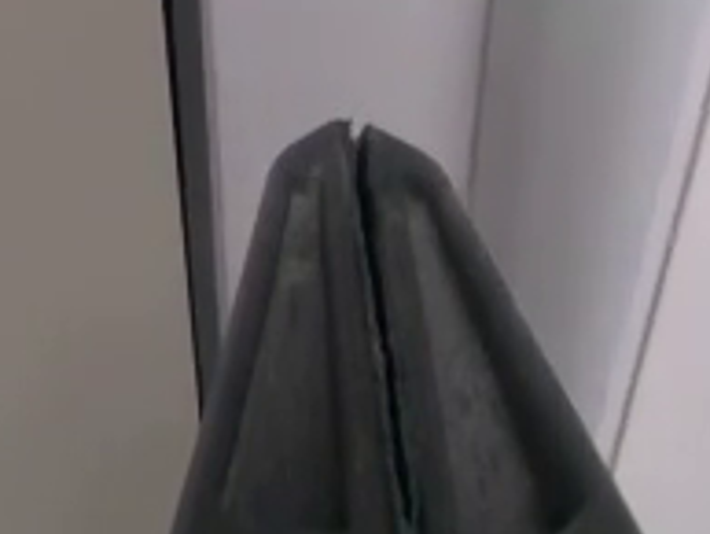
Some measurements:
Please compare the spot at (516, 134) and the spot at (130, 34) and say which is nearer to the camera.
The spot at (130, 34)

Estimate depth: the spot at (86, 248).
45.0 cm

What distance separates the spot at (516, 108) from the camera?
67.2 cm

